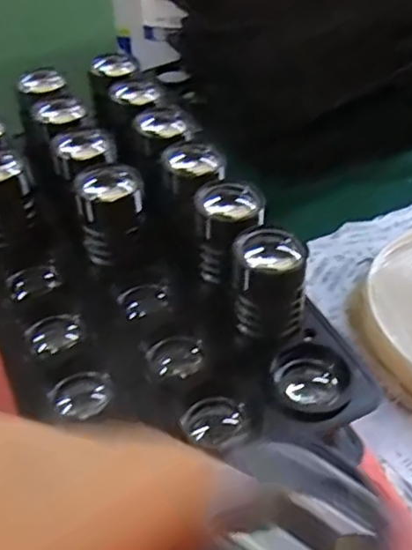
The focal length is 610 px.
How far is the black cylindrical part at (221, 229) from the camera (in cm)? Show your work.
Opposite edges: (221, 182), (221, 282)
Actual size ≈ 3.4 cm
Apparent size = 282 − 182 = 100 px
Depth = focal length × actual size / apparent size = 610 × 3.4 / 100 = 20.7 cm
